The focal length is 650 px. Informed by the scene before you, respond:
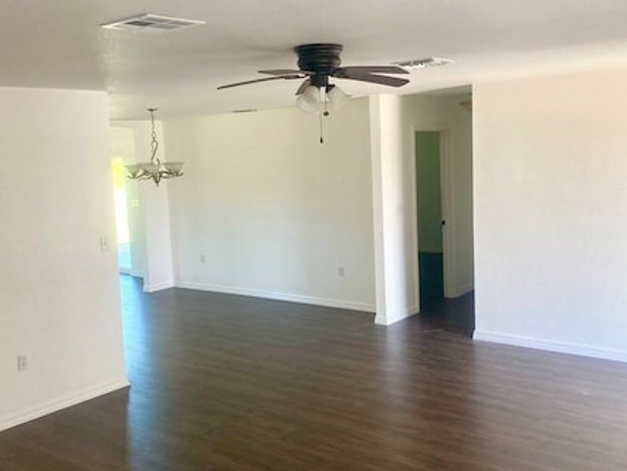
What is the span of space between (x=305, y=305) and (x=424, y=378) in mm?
2872

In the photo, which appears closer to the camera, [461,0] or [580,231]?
[461,0]

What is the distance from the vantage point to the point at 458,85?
5830 millimetres

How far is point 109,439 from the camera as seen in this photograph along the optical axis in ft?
13.7

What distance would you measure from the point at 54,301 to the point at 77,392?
2.40 ft

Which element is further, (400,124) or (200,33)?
(400,124)

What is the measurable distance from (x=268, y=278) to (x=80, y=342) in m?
3.61

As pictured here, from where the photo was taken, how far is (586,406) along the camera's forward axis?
444cm

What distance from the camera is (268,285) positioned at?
8300mm

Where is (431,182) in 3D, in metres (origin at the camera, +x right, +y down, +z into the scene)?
(1.77, -0.80, 9.78)

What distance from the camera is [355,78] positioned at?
3229 millimetres

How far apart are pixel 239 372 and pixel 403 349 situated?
4.94ft

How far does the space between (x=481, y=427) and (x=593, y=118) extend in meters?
2.67

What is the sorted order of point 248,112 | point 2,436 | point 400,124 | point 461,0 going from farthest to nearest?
1. point 248,112
2. point 400,124
3. point 2,436
4. point 461,0

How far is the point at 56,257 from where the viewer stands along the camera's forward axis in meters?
4.71

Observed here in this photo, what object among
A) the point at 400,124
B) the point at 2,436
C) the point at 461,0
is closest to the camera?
the point at 461,0

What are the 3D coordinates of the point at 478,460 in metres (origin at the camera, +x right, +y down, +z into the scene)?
(0.94, 1.28, 3.71)

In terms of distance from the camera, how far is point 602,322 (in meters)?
5.38

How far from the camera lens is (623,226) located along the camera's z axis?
17.0ft

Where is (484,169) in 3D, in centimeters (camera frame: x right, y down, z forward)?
(152, -59, 583)

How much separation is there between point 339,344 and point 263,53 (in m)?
3.47

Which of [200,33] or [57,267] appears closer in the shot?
[200,33]

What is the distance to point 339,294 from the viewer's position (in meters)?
7.64
